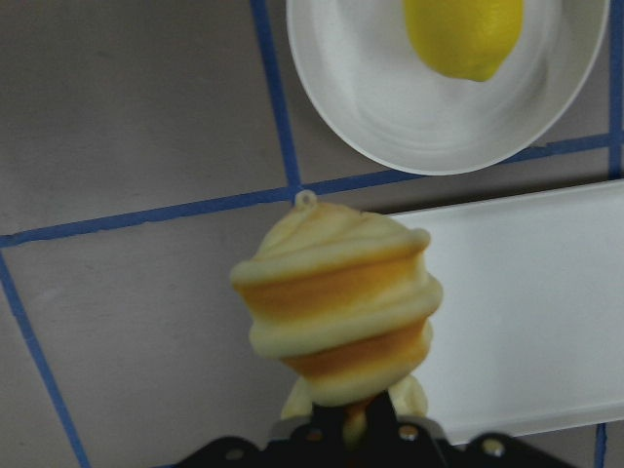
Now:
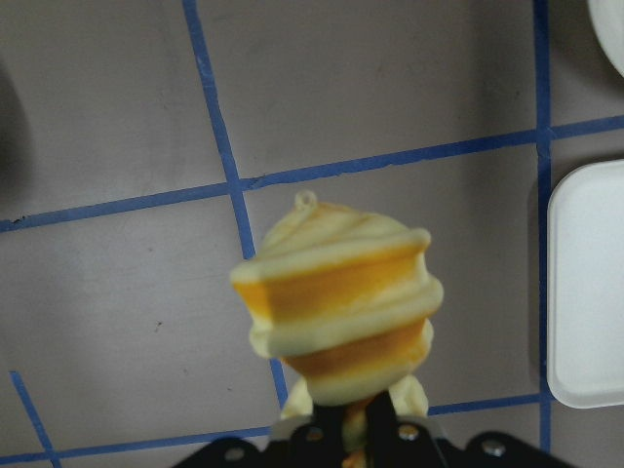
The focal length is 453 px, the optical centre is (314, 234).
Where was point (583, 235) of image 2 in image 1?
hidden
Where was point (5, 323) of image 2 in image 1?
out of view
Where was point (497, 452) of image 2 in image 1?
on the gripper
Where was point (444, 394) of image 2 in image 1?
hidden
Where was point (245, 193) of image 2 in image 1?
[3, 250]
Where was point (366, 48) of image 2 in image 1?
[103, 108]
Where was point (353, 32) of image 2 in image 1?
[88, 92]
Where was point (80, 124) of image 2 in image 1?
out of view
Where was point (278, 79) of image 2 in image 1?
[18, 138]
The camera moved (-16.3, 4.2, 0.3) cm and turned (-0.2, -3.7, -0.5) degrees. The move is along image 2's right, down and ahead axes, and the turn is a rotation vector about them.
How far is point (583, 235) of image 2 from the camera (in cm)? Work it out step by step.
Same point in image 1: hidden, so can't triangulate
Depth ≈ 36.1 cm
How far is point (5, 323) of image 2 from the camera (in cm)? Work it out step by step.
Same point in image 1: out of view, so can't triangulate
Depth ≈ 40.4 cm
